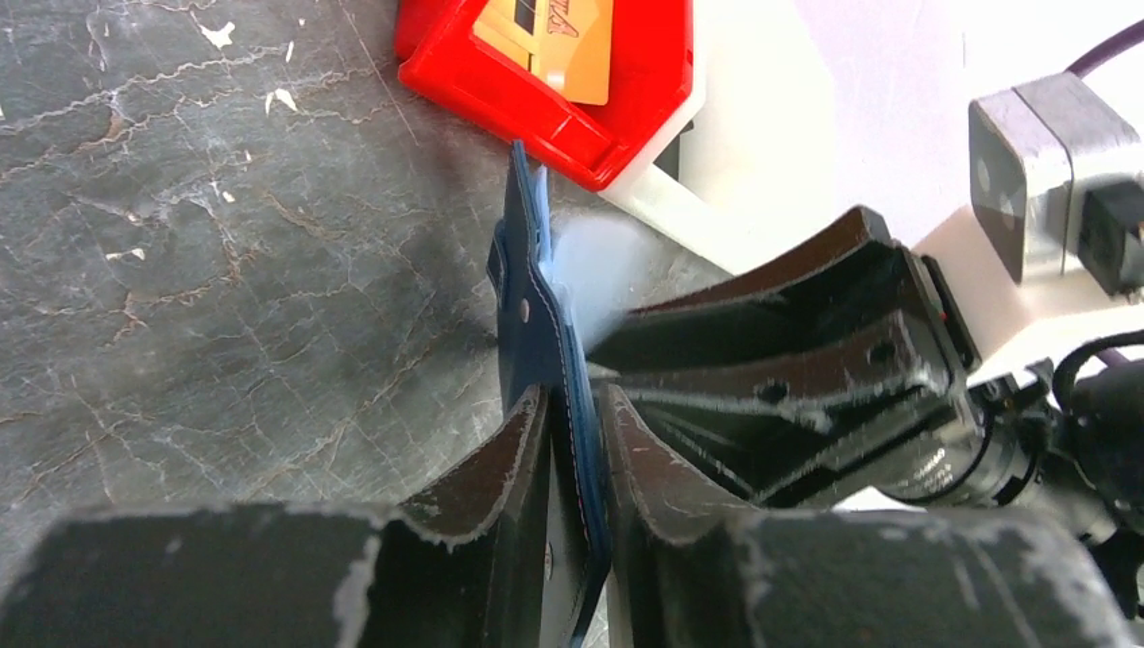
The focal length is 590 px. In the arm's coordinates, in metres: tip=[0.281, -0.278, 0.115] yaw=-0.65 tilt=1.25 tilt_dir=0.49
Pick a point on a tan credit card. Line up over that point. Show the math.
Tan credit card: at (549, 34)
Going straight down, the gripper lands at: (352, 405)
Gap right in the image ~ 0.075 m
Gap up in the image ~ 0.179 m
Image right, in the arm's axes = (cos(yaw), sin(yaw)) = (cos(-0.65), sin(-0.65)) = (0.796, -0.605)
Image up, in the arm's axes = (-sin(yaw), cos(yaw)) = (0.605, 0.796)
Move = gap right * image right + gap up * image up = 0.075 * (0.796, -0.605) + 0.179 * (0.605, 0.796) = (0.168, 0.097) m
Target = tip + move = (0.281, -0.278) + (0.168, 0.097) = (0.449, -0.181) m
Distance to move = sqrt(0.168**2 + 0.097**2) = 0.194 m
Lined up before the move (within 0.02 m)? 0.194 >= 0.02, so no
